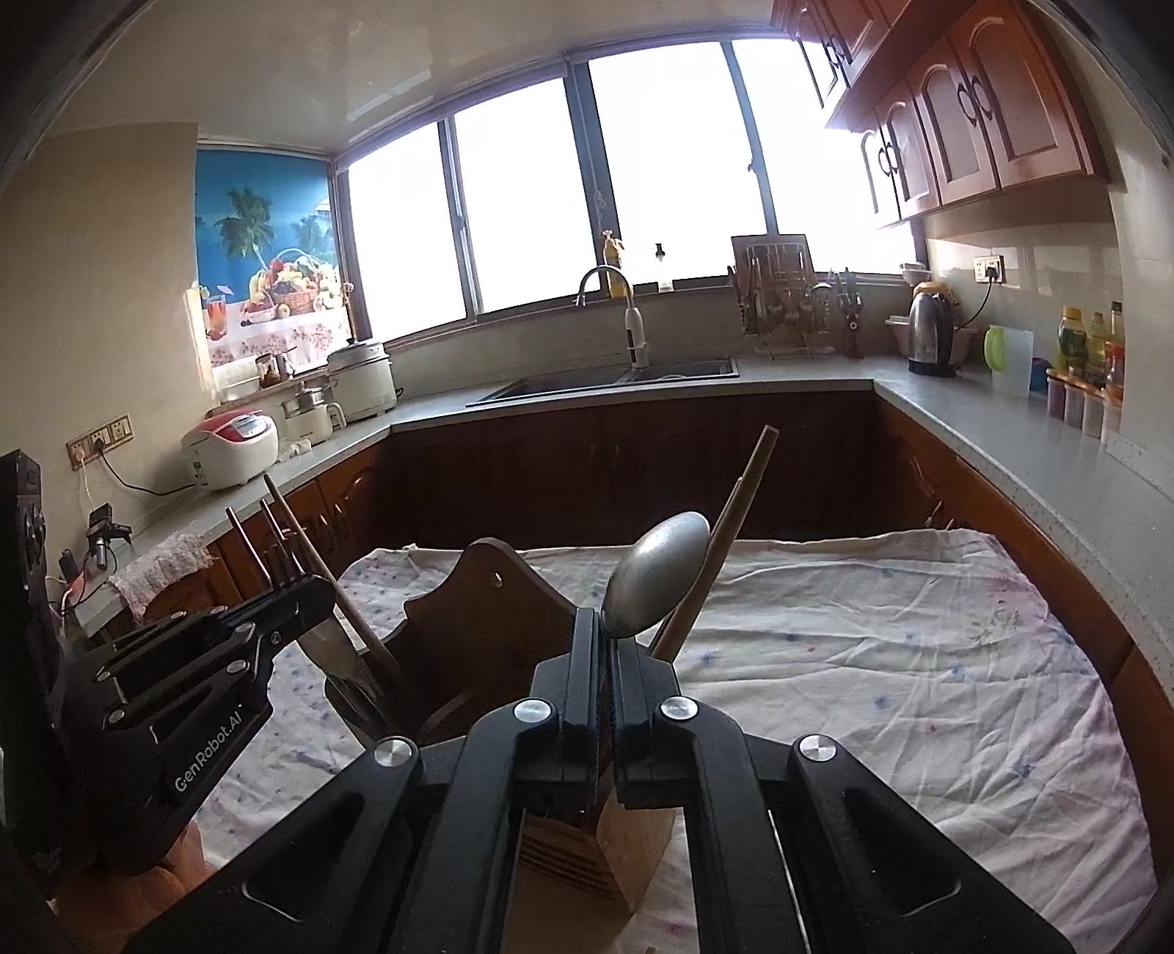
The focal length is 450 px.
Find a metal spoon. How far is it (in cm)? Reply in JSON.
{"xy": [658, 568], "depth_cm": 10.9}
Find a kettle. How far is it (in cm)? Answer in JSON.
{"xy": [931, 316], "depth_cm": 85.4}
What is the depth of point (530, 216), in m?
1.66
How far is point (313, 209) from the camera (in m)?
1.56
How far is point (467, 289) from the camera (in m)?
1.83
